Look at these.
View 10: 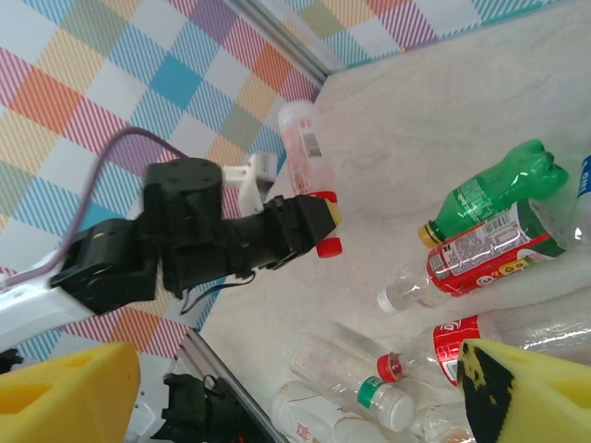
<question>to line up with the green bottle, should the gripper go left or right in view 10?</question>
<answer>Right</answer>
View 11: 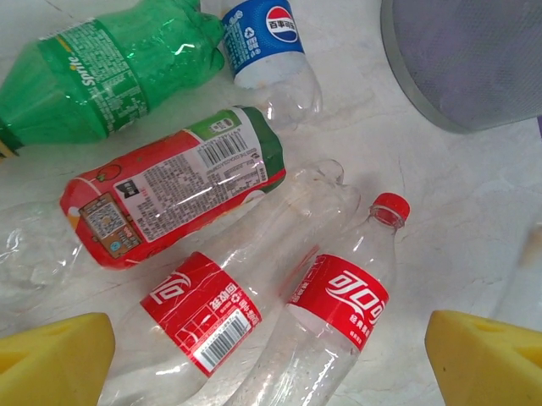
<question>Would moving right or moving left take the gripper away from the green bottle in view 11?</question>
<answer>Right</answer>
